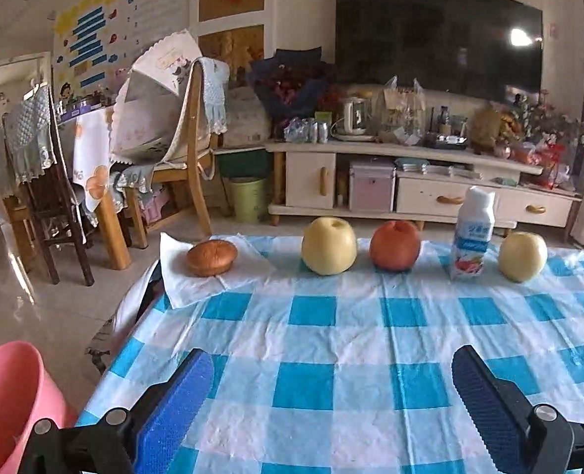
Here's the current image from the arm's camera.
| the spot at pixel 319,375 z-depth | 280 mm |
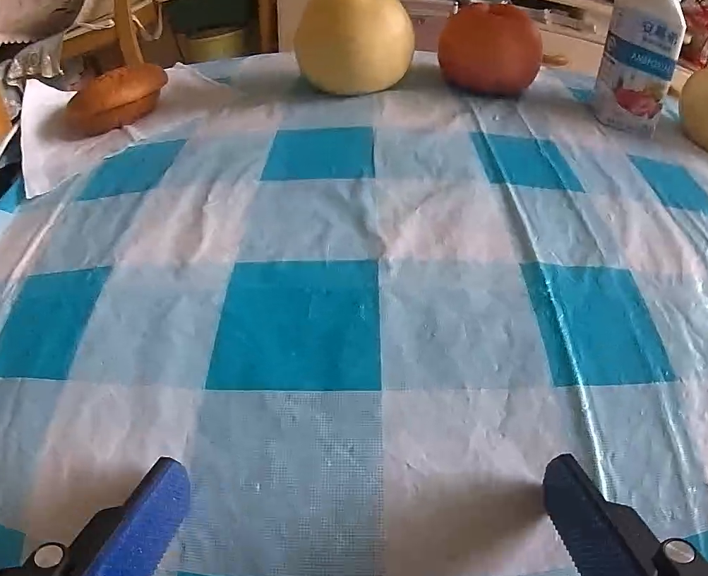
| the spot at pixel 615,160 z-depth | 234 mm |
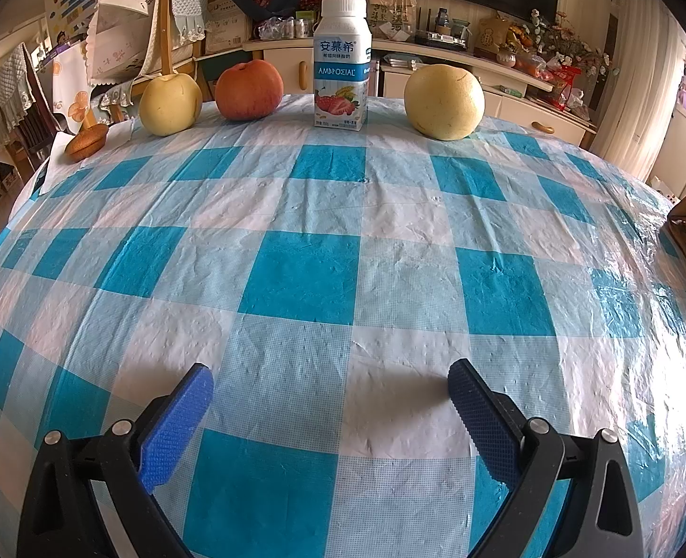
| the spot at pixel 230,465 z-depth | 90 mm |
